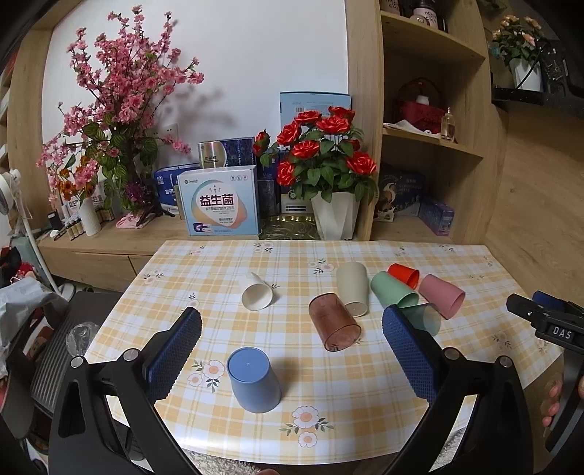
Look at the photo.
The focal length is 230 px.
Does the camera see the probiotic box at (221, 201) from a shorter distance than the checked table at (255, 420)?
no

